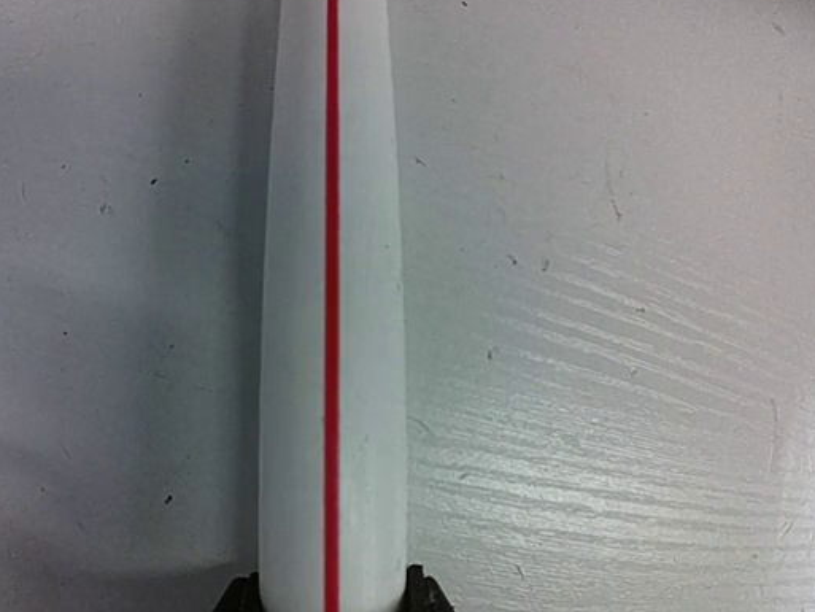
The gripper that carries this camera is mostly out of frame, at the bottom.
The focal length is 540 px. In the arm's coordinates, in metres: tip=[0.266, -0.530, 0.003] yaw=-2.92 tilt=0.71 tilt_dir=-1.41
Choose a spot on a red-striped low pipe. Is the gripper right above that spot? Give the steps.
Red-striped low pipe: at (332, 348)
Spot straight below the gripper: (340, 594)
Gap right in the image ≈ -0.002 m
Gap up in the image ≈ 0.048 m
Image right, in the arm's axes = (cos(yaw), sin(yaw)) = (cos(-2.92), sin(-2.92)) = (-0.976, -0.220)
Image up, in the arm's axes = (-sin(yaw), cos(yaw)) = (0.220, -0.976)
Move = gap right × image right + gap up × image up = -0.002 × (-0.976, -0.220) + 0.048 × (0.220, -0.976) = (0.013, -0.046) m
Goal = tip + move = (0.266, -0.530) + (0.013, -0.046) = (0.279, -0.576) m
Length of the move = √(0.013² + (-0.046)²) = 0.048 m
Lined up (within 0.02 m)? 0.048 ≥ 0.02, so no
